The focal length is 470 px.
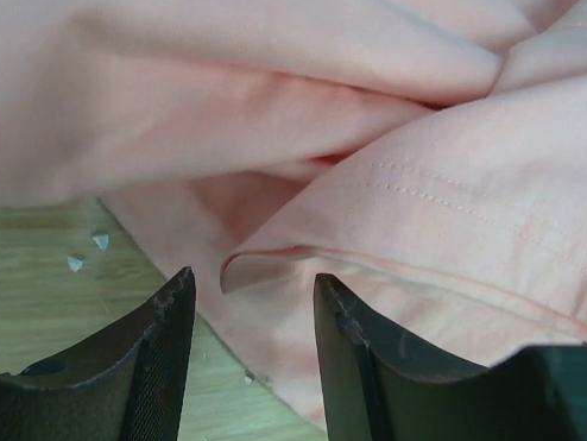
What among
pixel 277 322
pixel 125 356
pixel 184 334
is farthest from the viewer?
pixel 277 322

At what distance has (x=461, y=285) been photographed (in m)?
0.148

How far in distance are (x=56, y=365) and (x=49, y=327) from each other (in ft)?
0.260

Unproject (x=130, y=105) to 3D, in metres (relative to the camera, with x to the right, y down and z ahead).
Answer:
(-0.046, -0.032, 0.129)

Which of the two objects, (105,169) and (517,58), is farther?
(517,58)

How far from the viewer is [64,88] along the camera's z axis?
0.112 m

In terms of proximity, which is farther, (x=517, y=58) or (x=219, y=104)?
(x=517, y=58)

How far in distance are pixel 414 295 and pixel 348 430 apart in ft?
0.281

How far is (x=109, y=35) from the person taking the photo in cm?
11.1

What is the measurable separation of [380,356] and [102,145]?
94 mm

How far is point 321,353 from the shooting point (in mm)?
123

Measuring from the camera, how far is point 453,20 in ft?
0.597

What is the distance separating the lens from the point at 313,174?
0.146 meters

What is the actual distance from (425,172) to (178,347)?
8.2 centimetres

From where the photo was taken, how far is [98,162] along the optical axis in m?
0.129

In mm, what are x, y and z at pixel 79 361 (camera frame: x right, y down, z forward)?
(-37, 24, 78)

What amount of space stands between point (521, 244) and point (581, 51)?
72 millimetres

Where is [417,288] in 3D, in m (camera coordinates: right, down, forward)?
(0.042, 0.023, 0.160)

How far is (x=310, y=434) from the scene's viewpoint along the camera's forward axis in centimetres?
19.1

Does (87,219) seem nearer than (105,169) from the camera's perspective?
No

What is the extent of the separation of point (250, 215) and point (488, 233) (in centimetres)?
7.6

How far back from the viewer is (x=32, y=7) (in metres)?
0.103

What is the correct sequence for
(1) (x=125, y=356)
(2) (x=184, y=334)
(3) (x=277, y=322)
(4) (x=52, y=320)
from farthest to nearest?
(3) (x=277, y=322) → (4) (x=52, y=320) → (2) (x=184, y=334) → (1) (x=125, y=356)
